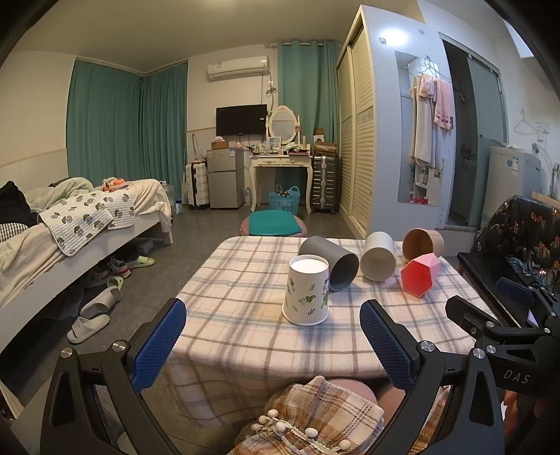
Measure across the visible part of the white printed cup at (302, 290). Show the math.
Physical span ≈ 5.7 cm
Endpoints: (286, 290), (328, 290)
Apparent span = 328 − 286 = 42 px
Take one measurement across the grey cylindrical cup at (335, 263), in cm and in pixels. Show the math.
Physical span ≈ 11.3 cm
Endpoints: (311, 236), (351, 281)
Apparent span = √((351 − 311)² + (281 − 236)²) = 60 px
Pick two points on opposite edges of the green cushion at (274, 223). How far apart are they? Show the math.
Physical span ≈ 18.8 cm
Endpoints: (249, 223), (297, 223)
Apparent span = 297 − 249 = 48 px
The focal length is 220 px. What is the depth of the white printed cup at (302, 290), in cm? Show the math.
Distance from the camera = focal length × physical span / apparent span = 220 × 5.7 / 42 = 29.9 cm
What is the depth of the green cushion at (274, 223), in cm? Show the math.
Distance from the camera = focal length × physical span / apparent span = 220 × 18.8 / 48 = 86.2 cm
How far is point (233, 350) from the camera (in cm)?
24.2
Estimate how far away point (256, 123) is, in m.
2.668
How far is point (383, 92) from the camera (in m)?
1.072
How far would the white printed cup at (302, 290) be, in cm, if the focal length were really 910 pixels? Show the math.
Distance from the camera = focal length × physical span / apparent span = 910 × 5.7 / 42 = 123.5 cm
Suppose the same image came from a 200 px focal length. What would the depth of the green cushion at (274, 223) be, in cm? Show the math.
Distance from the camera = focal length × physical span / apparent span = 200 × 18.8 / 48 = 78.3 cm
